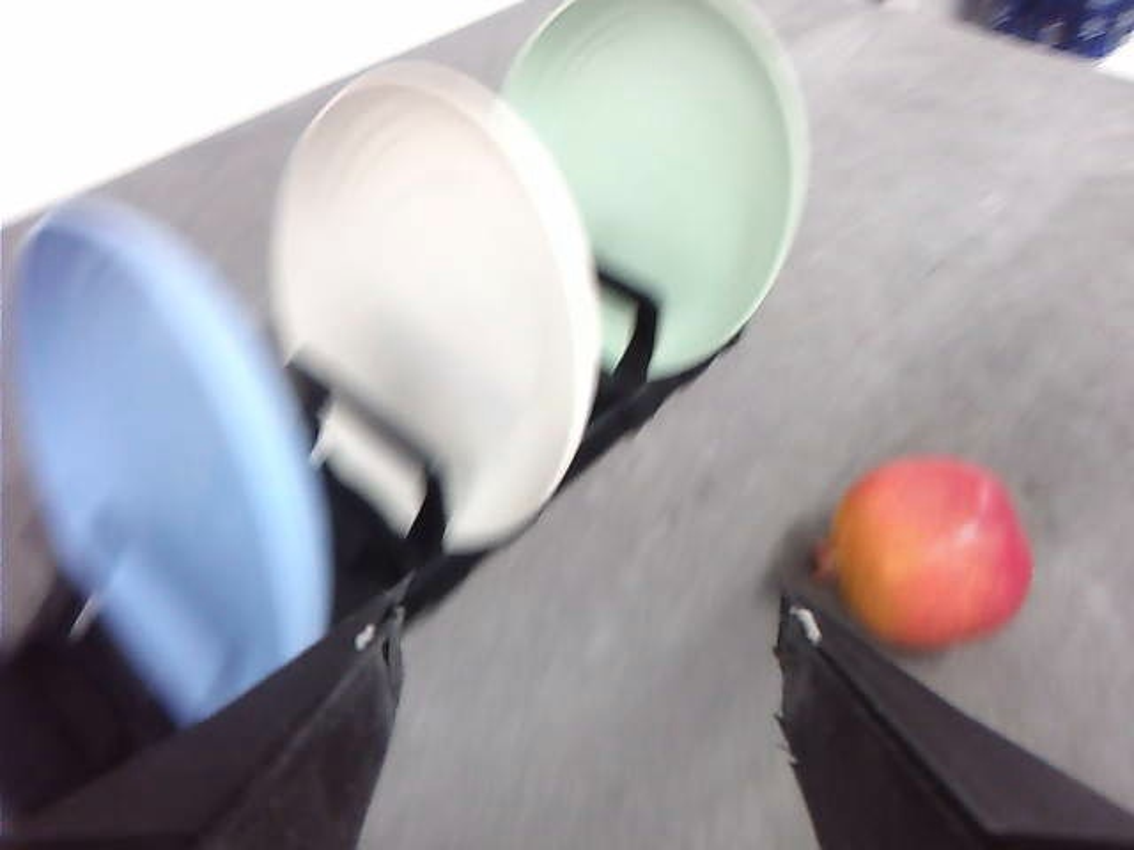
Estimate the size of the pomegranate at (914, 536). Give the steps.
Actual size: about 7.8 cm
Endpoints: (886, 463), (956, 641)
Size in pixels = sqrt((956 - 886)^2 + (641 - 463)^2) = 191 px
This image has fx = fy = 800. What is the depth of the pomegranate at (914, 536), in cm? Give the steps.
Depth = focal length * actual size / size in pixels = 800 * 7.8 / 191 = 32.7 cm
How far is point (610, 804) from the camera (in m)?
0.321
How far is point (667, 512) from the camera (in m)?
0.417
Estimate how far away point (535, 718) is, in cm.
34.5
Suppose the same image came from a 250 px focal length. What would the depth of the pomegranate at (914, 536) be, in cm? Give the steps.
Depth = focal length * actual size / size in pixels = 250 * 7.8 / 191 = 10.2 cm
